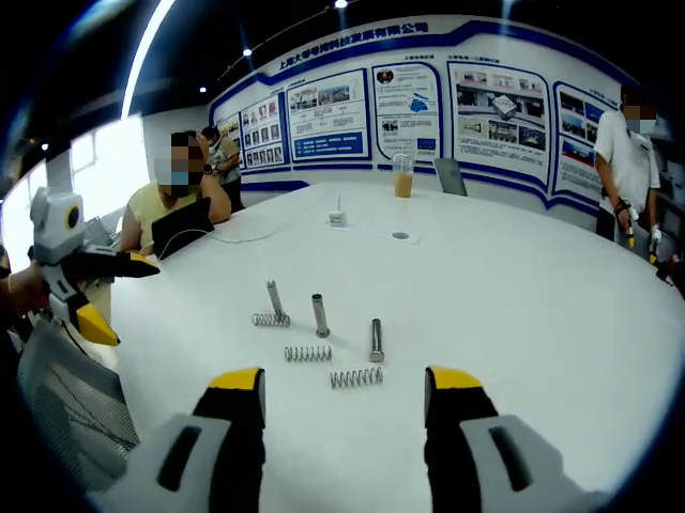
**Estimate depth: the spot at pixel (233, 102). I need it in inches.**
110.7 inches

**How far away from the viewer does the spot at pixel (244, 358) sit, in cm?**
23.3 centimeters

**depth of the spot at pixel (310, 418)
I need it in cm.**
17.1 centimeters

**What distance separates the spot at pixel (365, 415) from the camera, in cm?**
17.2 centimeters

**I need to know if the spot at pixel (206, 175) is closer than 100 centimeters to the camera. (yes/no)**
Yes

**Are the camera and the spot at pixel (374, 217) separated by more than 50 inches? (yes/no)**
No

